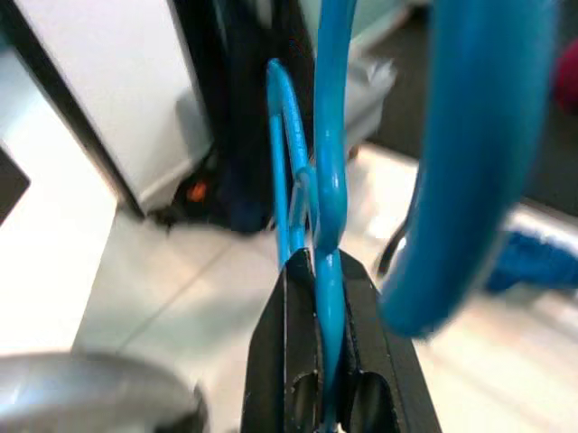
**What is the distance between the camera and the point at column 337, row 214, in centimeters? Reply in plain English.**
The range from the camera to the point at column 337, row 214 is 7.7 centimeters.

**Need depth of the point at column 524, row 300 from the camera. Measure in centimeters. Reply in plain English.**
Relative to the camera, the point at column 524, row 300 sits at a depth of 91.3 centimeters.

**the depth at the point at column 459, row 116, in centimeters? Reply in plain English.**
In camera coordinates, the point at column 459, row 116 has a depth of 4.8 centimeters.

